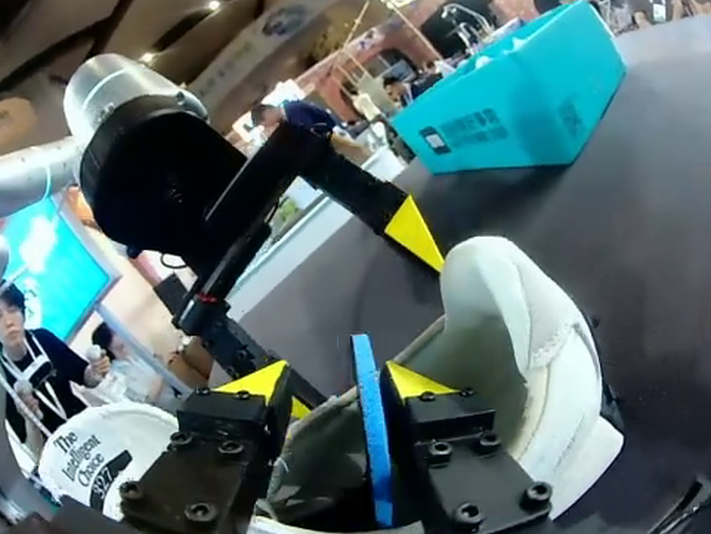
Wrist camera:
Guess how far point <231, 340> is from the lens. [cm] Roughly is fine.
Looks like 15 centimeters.
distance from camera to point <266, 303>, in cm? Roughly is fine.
It's 74 centimeters away.
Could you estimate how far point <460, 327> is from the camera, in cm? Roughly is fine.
About 11 centimeters from the camera.
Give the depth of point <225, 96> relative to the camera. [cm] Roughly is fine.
Roughly 540 centimeters.
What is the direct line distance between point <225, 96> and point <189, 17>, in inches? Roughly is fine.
Looks like 79 inches.
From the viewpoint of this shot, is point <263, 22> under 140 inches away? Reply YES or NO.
NO
